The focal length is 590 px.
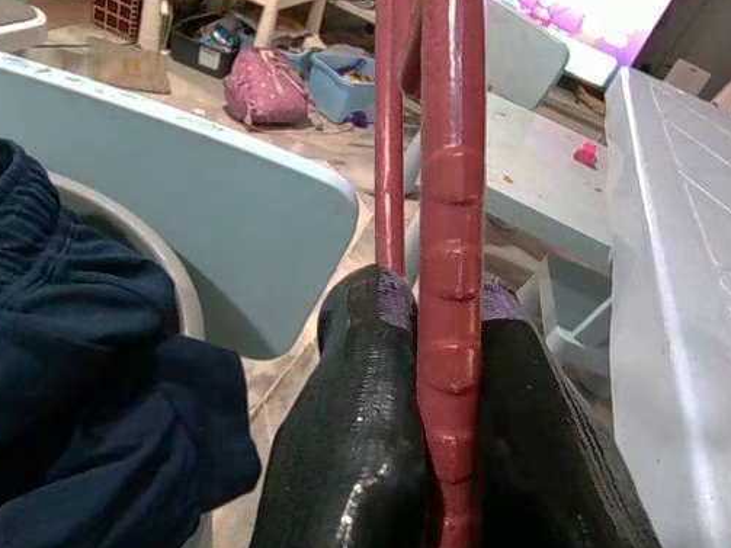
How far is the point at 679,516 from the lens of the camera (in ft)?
0.566

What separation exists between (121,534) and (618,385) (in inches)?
8.72

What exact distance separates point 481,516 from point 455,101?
4.5 centimetres

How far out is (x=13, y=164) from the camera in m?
0.295

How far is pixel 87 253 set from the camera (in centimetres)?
30.5

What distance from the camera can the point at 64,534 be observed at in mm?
223

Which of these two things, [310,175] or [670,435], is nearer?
[670,435]

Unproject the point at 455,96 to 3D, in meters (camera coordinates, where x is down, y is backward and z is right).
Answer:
(-0.020, -0.064, 0.010)

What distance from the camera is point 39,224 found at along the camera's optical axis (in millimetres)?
295

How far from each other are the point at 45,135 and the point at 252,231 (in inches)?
6.30

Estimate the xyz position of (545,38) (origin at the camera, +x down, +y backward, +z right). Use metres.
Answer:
(-0.517, -1.253, 0.397)

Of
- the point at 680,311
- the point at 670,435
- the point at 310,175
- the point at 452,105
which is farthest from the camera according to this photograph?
the point at 310,175

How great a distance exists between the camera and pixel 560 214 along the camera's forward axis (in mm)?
945

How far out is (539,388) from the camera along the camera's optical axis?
0.061m

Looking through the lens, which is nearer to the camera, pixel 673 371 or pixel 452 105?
pixel 452 105

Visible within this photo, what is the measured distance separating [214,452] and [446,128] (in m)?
0.266

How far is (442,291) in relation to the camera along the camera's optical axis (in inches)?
2.46

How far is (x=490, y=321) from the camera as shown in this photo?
0.072 m

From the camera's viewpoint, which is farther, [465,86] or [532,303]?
[532,303]

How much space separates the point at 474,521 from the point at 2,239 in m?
0.291

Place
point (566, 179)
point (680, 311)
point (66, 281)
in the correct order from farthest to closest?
1. point (566, 179)
2. point (66, 281)
3. point (680, 311)

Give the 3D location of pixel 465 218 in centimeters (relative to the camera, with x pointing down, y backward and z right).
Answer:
(-0.6, -6.3, 1.1)

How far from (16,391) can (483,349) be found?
237 millimetres
